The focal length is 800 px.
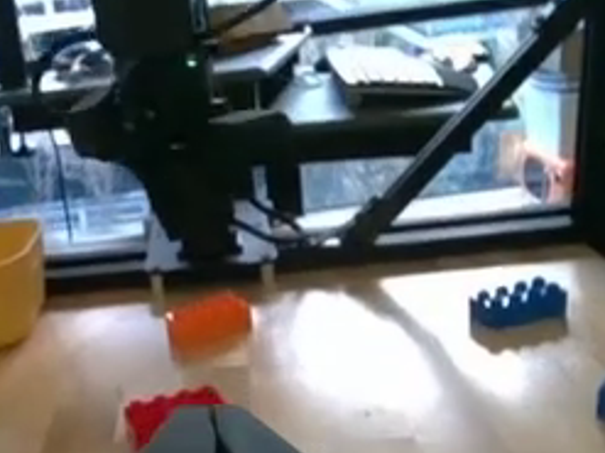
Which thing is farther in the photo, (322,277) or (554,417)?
(322,277)

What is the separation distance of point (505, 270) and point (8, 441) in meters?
0.47

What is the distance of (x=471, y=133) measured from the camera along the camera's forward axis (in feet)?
2.58

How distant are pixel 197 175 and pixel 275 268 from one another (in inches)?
9.81

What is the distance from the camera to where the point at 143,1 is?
479 mm

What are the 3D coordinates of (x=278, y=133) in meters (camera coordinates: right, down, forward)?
(-0.019, -0.061, 0.540)

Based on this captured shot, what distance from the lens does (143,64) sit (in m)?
0.52

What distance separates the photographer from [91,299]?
0.75 m

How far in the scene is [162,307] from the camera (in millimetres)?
724

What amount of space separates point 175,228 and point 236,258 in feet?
0.50

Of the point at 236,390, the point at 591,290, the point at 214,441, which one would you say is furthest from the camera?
the point at 591,290

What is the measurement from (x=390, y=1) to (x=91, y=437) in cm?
317.3

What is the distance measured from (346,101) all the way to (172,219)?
0.68 meters

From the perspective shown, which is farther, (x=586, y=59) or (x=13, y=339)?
(x=586, y=59)

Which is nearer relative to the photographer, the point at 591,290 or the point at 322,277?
the point at 591,290

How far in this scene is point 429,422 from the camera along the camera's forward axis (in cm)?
52.1

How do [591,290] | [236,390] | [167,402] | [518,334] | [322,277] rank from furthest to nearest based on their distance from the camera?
[322,277], [591,290], [518,334], [236,390], [167,402]

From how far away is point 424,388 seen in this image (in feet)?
1.85

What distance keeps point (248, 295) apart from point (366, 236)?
0.443 feet

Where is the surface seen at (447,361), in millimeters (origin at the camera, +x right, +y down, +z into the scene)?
(101, 99, 600)

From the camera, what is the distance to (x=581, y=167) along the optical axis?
81.6 centimetres

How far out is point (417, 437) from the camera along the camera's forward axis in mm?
506

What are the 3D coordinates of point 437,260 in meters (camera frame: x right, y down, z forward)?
(0.124, 0.035, 0.804)
